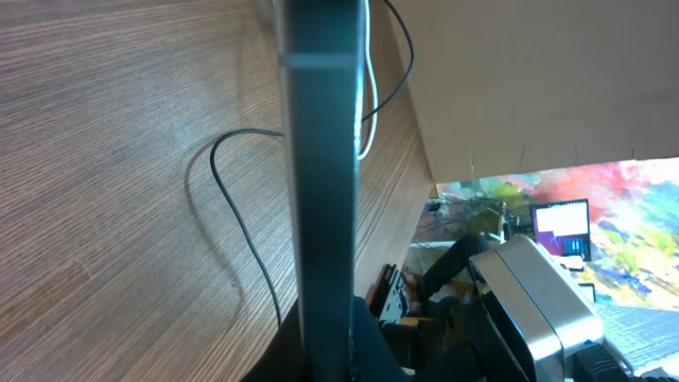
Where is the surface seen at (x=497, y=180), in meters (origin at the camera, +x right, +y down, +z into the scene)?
(1.064, -0.077, 2.323)

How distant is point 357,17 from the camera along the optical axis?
0.135 ft

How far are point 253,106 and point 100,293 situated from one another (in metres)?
0.234

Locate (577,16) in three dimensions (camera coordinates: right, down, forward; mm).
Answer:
(443, -328, 633)

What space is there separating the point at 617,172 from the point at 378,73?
83.60 inches

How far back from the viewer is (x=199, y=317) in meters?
0.310

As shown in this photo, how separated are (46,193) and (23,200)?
1.2 centimetres

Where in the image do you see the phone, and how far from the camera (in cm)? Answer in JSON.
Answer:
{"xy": [320, 191], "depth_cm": 5.1}

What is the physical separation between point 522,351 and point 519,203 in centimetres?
246.8

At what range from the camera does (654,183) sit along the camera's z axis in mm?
2029

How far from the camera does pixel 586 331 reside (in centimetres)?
10.3

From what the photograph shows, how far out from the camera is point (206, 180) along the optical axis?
32.7 cm

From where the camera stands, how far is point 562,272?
119mm

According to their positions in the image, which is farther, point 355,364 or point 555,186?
point 555,186

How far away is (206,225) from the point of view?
0.323 m

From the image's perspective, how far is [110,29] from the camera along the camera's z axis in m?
0.264

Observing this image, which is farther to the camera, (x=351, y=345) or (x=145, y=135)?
(x=145, y=135)

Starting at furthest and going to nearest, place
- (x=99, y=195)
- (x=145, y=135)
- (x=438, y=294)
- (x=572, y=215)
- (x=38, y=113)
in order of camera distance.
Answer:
1. (x=572, y=215)
2. (x=438, y=294)
3. (x=145, y=135)
4. (x=99, y=195)
5. (x=38, y=113)
